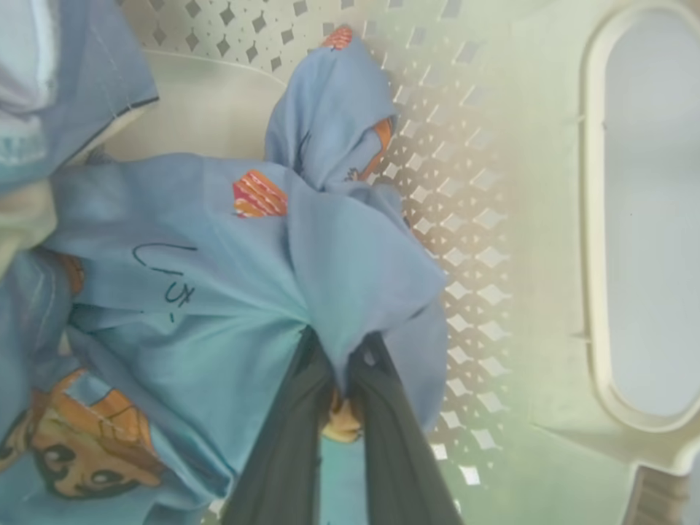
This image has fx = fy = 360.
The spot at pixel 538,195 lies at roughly 4 inches from the camera.
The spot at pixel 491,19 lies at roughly 4 inches from the camera.
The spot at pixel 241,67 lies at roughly 6 inches from the camera.
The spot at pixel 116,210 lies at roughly 5 inches from the camera.
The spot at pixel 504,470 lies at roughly 4 inches from the camera.
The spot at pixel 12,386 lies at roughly 4 inches from the camera.
